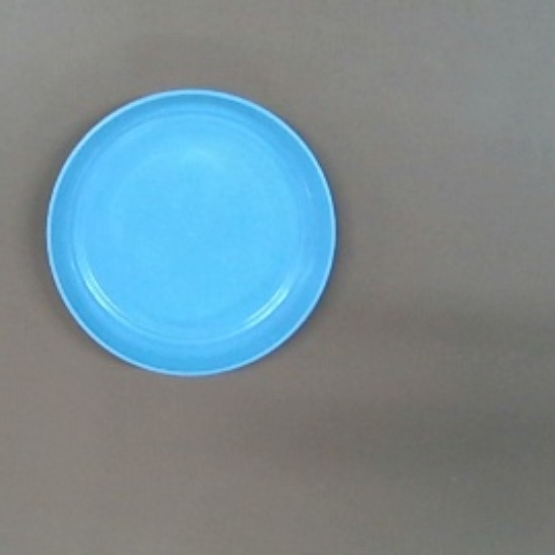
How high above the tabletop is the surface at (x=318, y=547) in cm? 0.0
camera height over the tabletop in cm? 56.2
